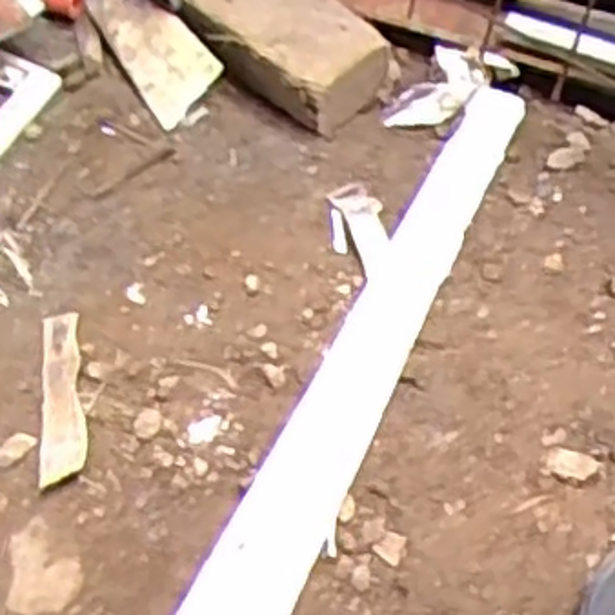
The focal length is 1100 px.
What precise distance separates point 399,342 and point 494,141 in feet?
0.56

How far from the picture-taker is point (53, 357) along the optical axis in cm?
64.8

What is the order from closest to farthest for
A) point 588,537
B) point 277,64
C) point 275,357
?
point 588,537, point 275,357, point 277,64

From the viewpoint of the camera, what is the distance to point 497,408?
2.005 feet

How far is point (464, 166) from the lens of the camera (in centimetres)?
71.1

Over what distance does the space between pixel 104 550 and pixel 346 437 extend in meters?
0.14

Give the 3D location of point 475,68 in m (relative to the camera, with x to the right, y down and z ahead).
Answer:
(0.115, -0.163, 0.758)

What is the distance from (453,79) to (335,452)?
0.963 ft

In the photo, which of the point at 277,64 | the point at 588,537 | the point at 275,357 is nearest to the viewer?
the point at 588,537

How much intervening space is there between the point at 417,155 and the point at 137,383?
0.24 meters

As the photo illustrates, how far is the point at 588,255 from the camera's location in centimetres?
65.8

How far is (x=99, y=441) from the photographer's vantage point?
619 millimetres

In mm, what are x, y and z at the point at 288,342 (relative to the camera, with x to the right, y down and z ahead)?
(-11, 21, 641)

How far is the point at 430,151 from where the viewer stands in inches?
28.60

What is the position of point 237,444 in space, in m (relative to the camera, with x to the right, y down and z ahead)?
(-0.039, 0.077, 0.613)

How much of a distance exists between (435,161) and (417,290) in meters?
0.11

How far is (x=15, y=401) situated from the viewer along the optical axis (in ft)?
2.09

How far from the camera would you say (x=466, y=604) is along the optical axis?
22.10 inches

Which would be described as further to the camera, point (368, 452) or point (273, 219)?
point (273, 219)

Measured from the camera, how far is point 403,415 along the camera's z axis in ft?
2.02

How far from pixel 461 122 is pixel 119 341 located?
270 millimetres

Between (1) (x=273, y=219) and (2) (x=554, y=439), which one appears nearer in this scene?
(2) (x=554, y=439)

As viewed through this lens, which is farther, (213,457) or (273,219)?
(273,219)
